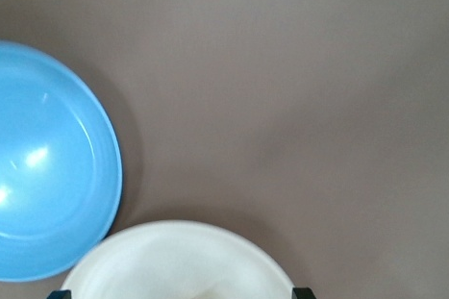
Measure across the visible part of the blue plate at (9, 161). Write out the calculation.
True size ~ 19.4 cm
Edge pixels: (9, 43), (9, 280)
Size in pixels = 280 - 43 = 237 px
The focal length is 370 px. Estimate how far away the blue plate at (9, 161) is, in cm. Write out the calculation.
Depth = focal length * true size / size in pixels = 370 * 19.4 / 237 = 30.3 cm
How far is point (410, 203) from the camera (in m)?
0.328
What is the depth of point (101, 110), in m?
0.295
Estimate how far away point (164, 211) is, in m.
0.327
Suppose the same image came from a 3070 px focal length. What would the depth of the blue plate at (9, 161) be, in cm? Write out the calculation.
Depth = focal length * true size / size in pixels = 3070 * 19.4 / 237 = 251.3 cm
